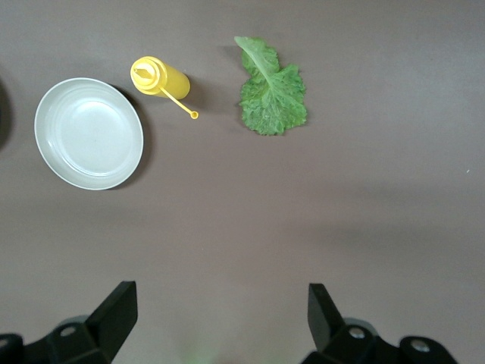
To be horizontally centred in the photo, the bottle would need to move right.
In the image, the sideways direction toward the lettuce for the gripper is right.
